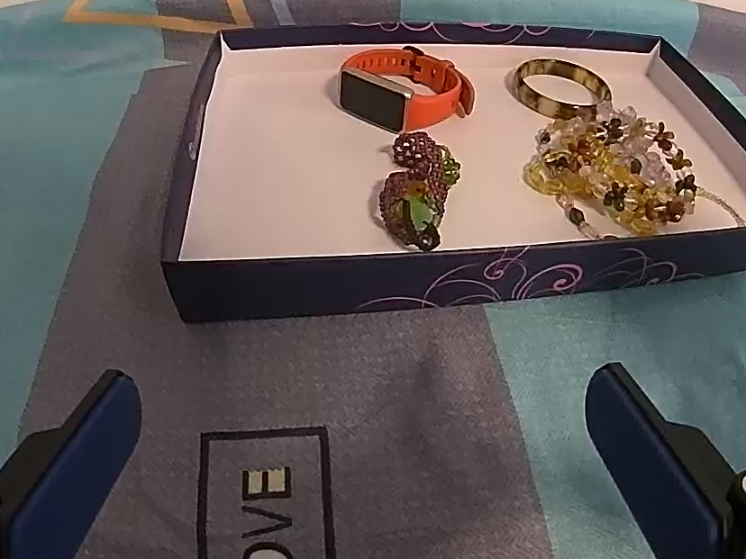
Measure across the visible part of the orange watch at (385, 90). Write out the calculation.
Real size ≈ 7.2 cm
Endpoints: (339, 94), (471, 84)
Apparent size = √((471 − 339)² + (94 − 84)²) = 132 px
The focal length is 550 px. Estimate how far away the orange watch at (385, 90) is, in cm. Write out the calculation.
Distance from the camera = focal length × real size / apparent size = 550 × 7.2 / 132 = 30.0 cm
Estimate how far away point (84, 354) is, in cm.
17.9
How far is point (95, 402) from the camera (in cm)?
8.9
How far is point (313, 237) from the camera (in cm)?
22.4
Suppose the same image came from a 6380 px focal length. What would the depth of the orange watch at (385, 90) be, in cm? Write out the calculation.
Distance from the camera = focal length × real size / apparent size = 6380 × 7.2 / 132 = 348.0 cm
